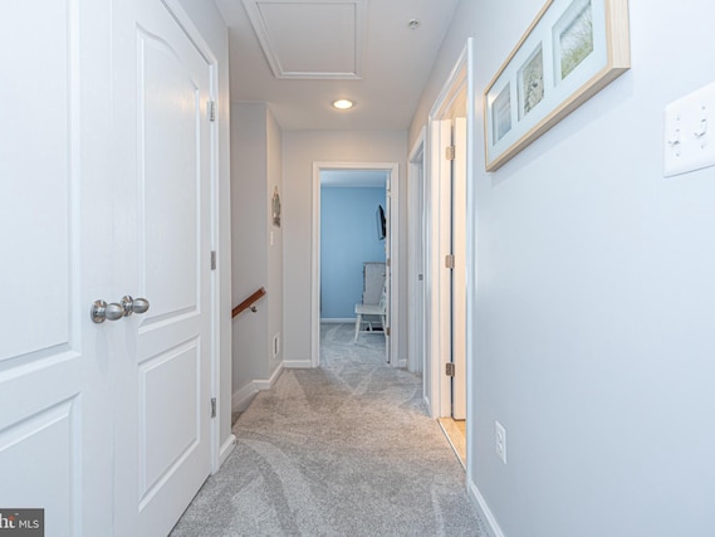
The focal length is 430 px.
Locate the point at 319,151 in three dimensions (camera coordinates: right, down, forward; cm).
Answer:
(-36, -112, 415)

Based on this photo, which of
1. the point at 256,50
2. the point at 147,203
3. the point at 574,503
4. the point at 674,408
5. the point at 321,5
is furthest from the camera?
the point at 256,50

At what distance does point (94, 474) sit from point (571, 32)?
1.55 m

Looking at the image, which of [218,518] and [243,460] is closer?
[218,518]

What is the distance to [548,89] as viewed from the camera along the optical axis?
1.05m

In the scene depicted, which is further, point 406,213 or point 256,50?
point 406,213

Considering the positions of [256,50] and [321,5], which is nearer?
[321,5]

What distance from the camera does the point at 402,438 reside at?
248cm

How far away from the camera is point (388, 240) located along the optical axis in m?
4.28

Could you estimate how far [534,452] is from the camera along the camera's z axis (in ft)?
3.99

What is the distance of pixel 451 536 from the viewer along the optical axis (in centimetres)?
158

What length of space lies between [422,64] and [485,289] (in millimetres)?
1778

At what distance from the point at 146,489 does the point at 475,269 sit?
4.68ft

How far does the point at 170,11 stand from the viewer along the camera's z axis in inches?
62.0

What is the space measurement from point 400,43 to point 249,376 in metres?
2.61

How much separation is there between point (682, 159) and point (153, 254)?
4.65ft

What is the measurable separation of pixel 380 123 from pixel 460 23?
1.92 m

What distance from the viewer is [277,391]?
3389 mm

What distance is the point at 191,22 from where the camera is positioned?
176 centimetres

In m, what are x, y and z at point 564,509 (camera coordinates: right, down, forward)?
(0.50, 0.58, 1.04)

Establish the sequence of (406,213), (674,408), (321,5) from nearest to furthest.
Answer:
(674,408) → (321,5) → (406,213)

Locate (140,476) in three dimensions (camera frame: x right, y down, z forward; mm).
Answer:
(-680, 649, 1355)

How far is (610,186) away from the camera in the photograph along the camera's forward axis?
842 millimetres
